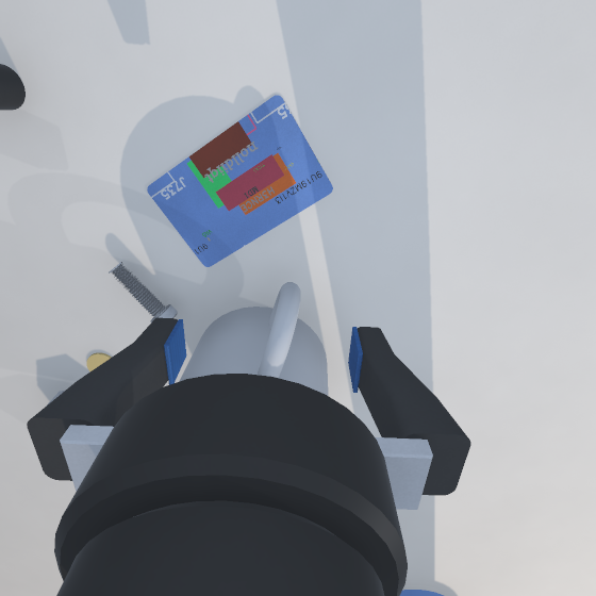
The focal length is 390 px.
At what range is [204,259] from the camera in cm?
22.5

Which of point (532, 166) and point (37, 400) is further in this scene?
point (37, 400)

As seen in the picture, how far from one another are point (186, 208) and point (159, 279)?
0.159 ft

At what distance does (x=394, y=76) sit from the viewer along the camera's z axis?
0.18 meters

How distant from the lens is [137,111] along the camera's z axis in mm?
192

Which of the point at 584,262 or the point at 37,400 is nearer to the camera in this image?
the point at 584,262

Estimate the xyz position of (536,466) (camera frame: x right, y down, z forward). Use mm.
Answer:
(176, 124, 287)

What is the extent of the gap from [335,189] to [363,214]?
0.02 m

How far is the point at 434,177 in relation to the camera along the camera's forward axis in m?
0.20

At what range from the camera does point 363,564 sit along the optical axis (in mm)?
65

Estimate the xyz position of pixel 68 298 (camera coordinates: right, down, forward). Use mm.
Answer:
(-142, 0, 241)

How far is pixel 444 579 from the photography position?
13.94 inches

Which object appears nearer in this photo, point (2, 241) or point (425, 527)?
point (2, 241)

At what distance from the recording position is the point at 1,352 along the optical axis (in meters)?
0.26

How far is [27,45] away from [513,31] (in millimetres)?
221

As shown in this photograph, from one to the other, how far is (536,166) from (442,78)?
6.6cm

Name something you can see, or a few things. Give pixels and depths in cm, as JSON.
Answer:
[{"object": "card", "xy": [242, 183], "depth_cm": 20.5}, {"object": "bolt", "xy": [143, 294], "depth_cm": 22.5}]

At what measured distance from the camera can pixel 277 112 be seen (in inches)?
7.45
